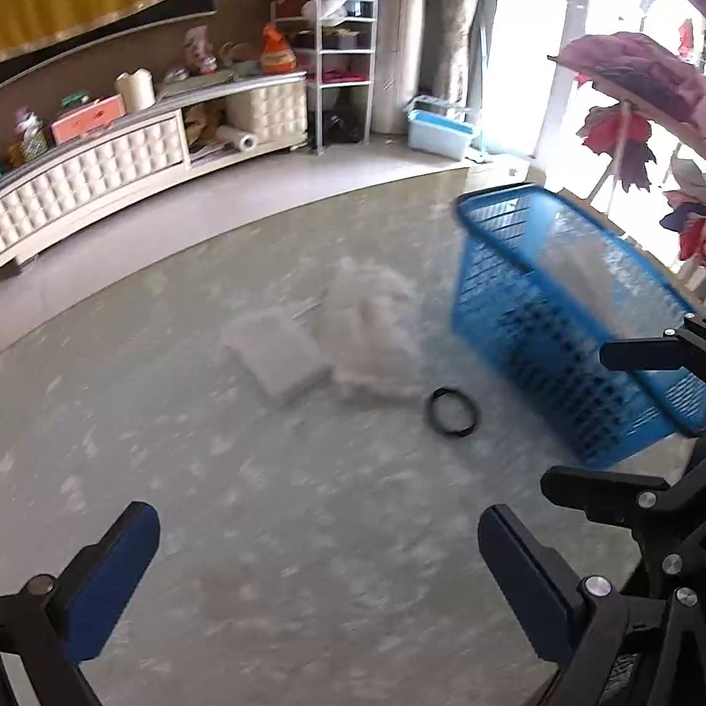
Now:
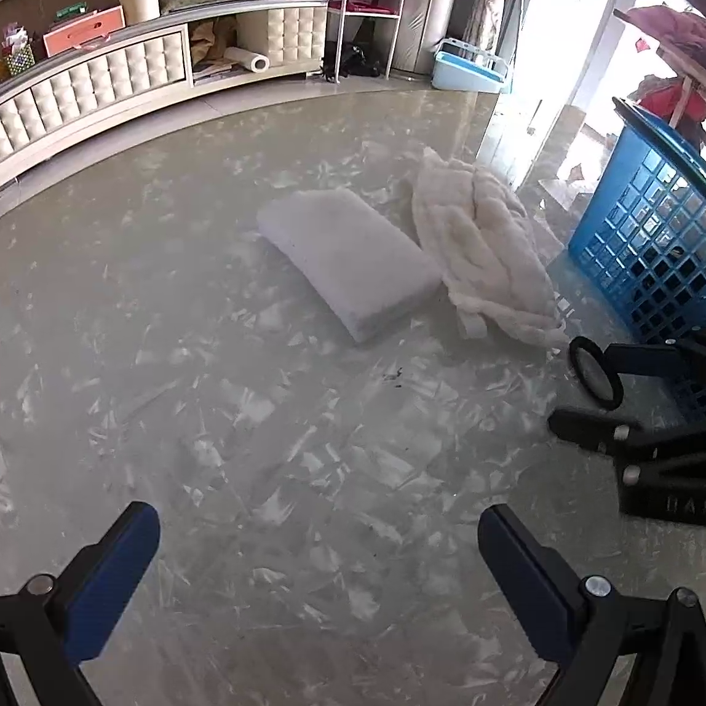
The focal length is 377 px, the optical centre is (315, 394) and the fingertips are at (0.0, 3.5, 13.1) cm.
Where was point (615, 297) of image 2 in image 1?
[486, 352]
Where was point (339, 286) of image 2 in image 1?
[266, 374]
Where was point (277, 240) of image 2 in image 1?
[232, 348]
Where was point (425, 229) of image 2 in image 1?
[326, 327]
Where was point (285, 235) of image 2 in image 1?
[236, 345]
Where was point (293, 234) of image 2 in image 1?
[240, 344]
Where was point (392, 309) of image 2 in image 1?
[298, 386]
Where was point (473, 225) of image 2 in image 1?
[357, 322]
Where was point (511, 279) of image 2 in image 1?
[378, 356]
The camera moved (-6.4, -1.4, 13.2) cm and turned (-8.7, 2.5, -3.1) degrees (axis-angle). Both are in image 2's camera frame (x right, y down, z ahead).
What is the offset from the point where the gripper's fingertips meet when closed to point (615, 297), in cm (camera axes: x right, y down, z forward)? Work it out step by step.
In image 1: (486, 352)
Lens distortion: too large to triangulate
Depth ≈ 20.3 cm
Right of the camera ≈ 21.8 cm
Down from the camera ≈ -7.0 cm
From the fingertips = (right, down, depth) − fingertips = (21.8, -7.0, 20.3) − (0.0, 3.5, 13.1) = (21.8, -10.5, 7.2) cm
Between the fingers? no
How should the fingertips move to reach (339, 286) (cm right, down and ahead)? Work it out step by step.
In image 1: (266, 374)
Lens distortion: small
Corrected for the turn = (266, 374) rotated by (8.7, -2.5, 3.1) degrees = (251, 312)
Shift in x = 251 − 339 = -88 px
Pixels from centre = 251 − 315 = -64 px
Depth = (focal length × move right − pixels from centre × move ahead) / shift = (377 × (-6.4) − (-64) × 13.2) / (-88) = (-2412.8 − (-844.8)) / (-88) = -1568 / (-88) = 17.8 cm
Right of the camera = (x − centre x) × depth / focal length = (339 − 315) × 17.8 / 377 = 1.1 cm
Down from the camera = (y − centre y) × depth / focal length = (286 − 394) × 17.8 / 377 = -5.1 cm
From the fingertips = (right, down, depth) − fingertips = (1.1, -5.1, 17.8) − (0.0, 3.5, 13.1) = (1.1, -8.6, 4.7) cm
Between the fingers? no
